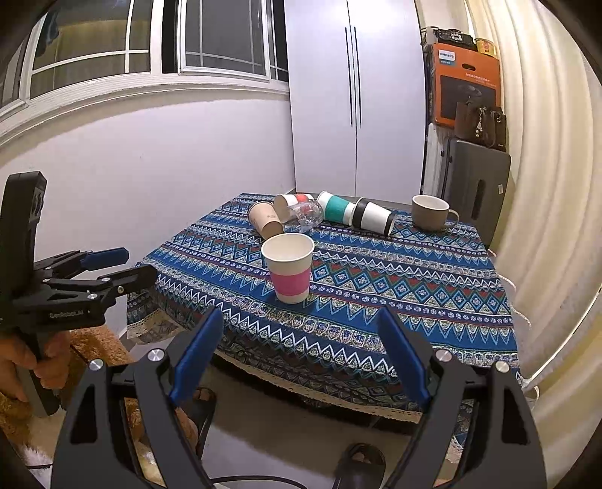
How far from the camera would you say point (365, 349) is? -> about 272 mm
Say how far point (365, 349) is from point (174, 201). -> about 923 mm
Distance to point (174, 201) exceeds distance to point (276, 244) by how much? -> about 529 mm
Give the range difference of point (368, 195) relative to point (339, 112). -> about 257 mm
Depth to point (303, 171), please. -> about 1802 mm
